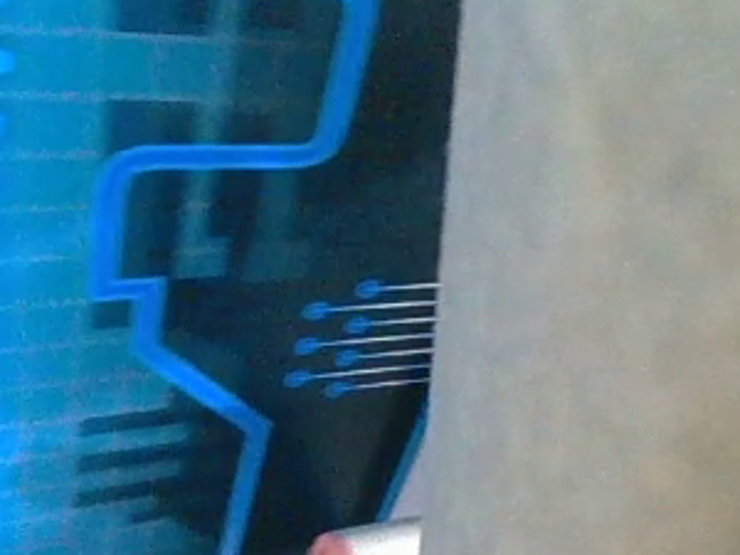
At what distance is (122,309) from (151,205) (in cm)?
8.6

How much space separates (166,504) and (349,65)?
421 mm

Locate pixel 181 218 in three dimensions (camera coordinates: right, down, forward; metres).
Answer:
(-0.120, -0.036, 0.633)

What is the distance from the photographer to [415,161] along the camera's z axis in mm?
678

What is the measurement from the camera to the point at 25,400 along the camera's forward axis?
0.681 m

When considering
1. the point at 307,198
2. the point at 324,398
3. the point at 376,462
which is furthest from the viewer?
the point at 376,462

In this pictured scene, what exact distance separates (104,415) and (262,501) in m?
0.211

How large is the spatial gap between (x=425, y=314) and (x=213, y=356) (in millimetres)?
177

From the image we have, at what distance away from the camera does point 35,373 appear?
66.8cm

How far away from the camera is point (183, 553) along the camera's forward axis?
2.893 feet

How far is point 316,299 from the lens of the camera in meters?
0.728

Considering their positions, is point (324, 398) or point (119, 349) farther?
point (324, 398)

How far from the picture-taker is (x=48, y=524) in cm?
77.6

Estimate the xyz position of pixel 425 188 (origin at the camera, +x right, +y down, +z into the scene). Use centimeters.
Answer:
(4.0, -6.1, 69.9)

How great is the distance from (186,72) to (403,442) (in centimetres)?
45.1

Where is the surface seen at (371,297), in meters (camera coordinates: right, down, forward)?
(0.001, 0.017, 0.752)

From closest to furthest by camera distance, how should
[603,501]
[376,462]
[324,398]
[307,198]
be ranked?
[603,501], [307,198], [324,398], [376,462]

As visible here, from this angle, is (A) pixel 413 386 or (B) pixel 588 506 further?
(A) pixel 413 386

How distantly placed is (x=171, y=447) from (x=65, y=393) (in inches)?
4.50

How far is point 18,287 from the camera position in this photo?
61.8 centimetres

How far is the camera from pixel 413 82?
633 millimetres

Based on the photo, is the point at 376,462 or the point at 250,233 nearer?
the point at 250,233

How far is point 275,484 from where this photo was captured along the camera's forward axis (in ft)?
2.847
